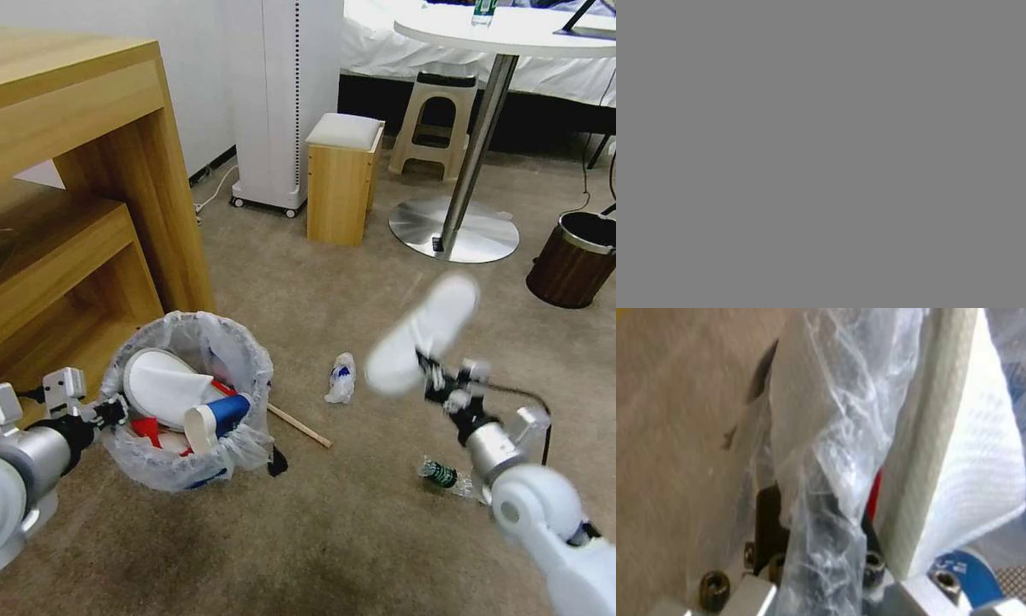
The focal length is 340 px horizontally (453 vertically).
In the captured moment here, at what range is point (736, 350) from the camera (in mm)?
634

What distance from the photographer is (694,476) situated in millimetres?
510

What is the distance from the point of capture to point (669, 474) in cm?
49.1

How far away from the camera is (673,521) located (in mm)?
475

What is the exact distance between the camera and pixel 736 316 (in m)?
0.66

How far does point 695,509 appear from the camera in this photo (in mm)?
487

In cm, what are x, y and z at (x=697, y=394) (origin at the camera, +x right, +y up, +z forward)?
(-21.0, 8.7, 55.9)

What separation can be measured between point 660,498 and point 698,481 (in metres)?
0.06

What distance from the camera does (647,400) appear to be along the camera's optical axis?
50.9 cm

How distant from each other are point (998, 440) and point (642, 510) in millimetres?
451

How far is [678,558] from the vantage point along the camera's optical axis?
1.530 feet

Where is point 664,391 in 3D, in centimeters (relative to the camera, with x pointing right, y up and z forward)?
(-25.6, 8.7, 52.9)

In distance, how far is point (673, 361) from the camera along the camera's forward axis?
1.824ft

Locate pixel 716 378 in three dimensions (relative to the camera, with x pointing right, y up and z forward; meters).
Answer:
(-0.185, 0.111, 0.590)
